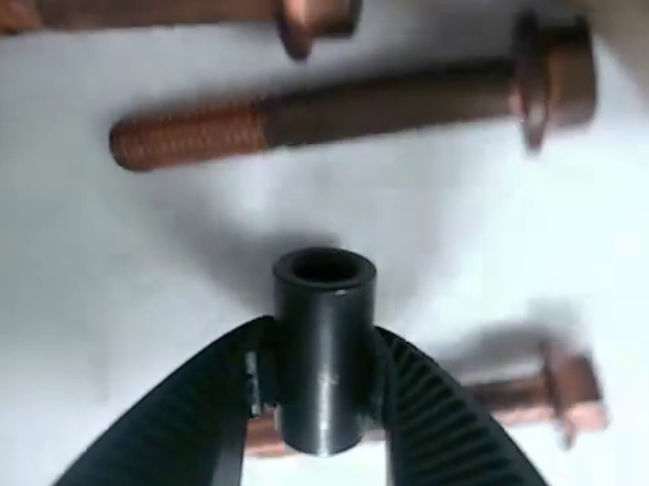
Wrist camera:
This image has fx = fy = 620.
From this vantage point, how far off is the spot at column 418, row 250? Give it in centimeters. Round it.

12 centimeters

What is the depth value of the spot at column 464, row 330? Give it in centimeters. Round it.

13 centimeters

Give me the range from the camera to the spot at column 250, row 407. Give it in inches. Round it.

5 inches

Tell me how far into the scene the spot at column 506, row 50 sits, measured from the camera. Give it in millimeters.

98 millimeters

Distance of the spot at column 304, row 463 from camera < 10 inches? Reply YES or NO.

YES

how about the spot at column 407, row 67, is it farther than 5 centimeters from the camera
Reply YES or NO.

YES

